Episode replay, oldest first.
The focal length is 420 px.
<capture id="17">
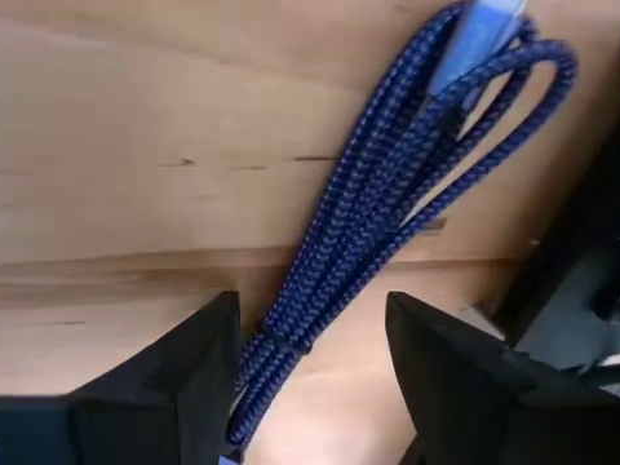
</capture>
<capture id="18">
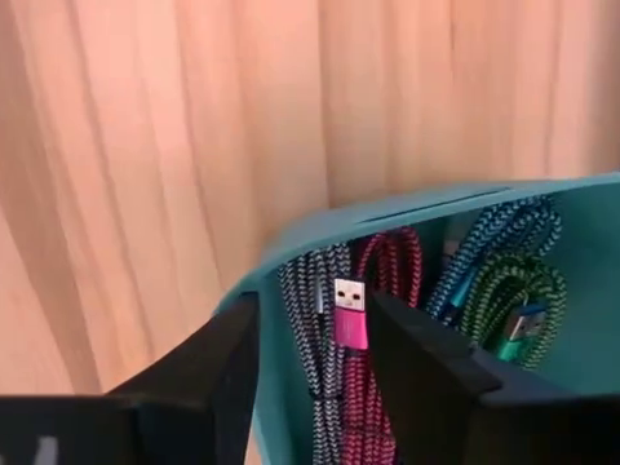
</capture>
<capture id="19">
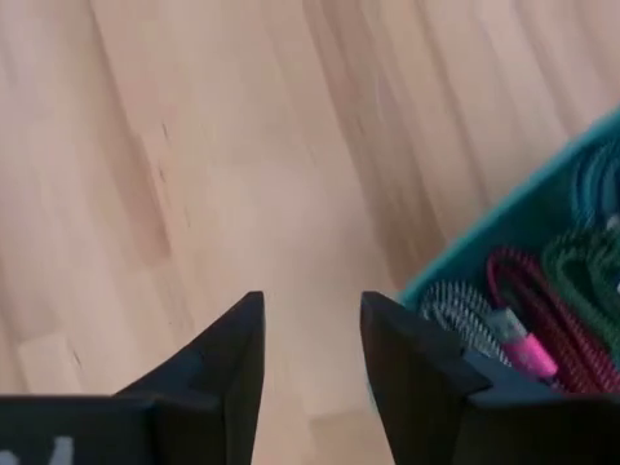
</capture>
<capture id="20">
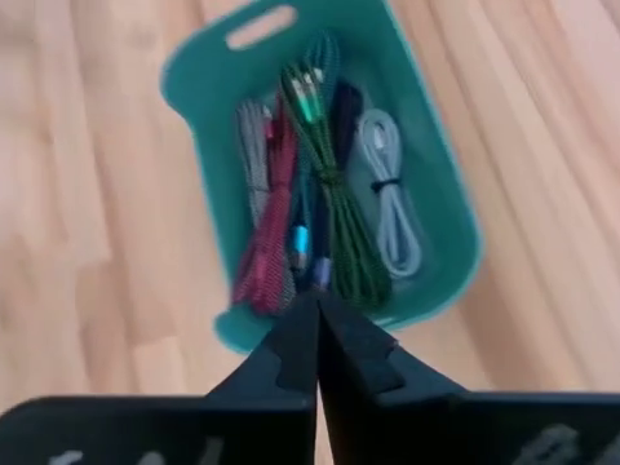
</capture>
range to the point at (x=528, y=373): 0.254 metres
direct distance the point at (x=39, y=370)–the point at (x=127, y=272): 0.122 metres
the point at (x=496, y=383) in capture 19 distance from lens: 0.064 metres
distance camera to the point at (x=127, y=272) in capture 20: 0.342 metres
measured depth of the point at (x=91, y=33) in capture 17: 0.069 metres
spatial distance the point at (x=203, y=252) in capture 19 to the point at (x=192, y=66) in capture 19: 0.102 metres
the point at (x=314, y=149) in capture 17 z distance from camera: 0.098 metres
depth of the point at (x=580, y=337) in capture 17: 0.156 metres
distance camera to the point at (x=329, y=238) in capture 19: 0.213 metres
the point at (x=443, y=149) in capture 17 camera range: 0.105 metres
